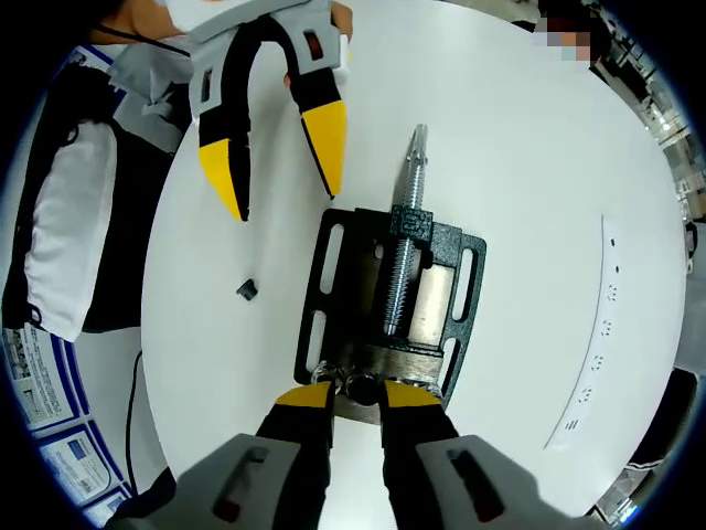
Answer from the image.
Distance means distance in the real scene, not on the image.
[INFO] distance pixel (504,343) to pixel (501,195): 132 millimeters
[INFO] distance camera to pixel (221,336): 202 millimeters
[INFO] pixel (227,425)–pixel (521,314) distance: 332 millimeters
[INFO] pixel (501,195) depth: 174 millimeters
[INFO] pixel (504,343) depth (from camera): 169 millimeters
[INFO] front-most of pixel (293,145), pixel (521,314): pixel (521,314)
[INFO] pixel (227,425) distance from viewpoint: 200 millimeters
[INFO] pixel (263,277) depth from viewpoint: 198 millimeters
